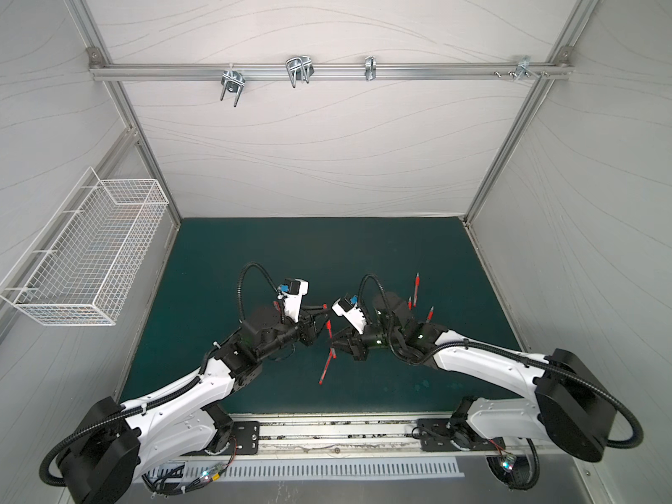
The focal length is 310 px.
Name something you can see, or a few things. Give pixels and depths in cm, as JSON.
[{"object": "white slotted cable duct", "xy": [188, 471], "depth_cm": 71.1}, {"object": "aluminium crossbar rail", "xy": [98, 71], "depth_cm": 78.7}, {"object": "white wire basket", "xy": [85, 265], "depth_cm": 70.0}, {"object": "small metal bracket", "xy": [371, 73], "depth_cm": 79.7}, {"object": "aluminium base rail", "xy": [283, 437], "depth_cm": 76.5}]
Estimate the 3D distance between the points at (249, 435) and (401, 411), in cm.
38.9
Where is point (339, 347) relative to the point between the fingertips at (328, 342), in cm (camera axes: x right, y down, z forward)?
2.8, 0.4, -1.9
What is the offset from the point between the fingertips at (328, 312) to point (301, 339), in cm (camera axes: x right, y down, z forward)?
-6.4, 4.6, -6.8
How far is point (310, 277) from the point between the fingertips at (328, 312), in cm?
11.2
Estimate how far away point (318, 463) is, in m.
0.721
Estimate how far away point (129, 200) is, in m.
0.823
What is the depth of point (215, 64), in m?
0.819
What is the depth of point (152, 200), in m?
0.750
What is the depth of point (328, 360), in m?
0.872
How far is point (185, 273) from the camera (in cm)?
106.4
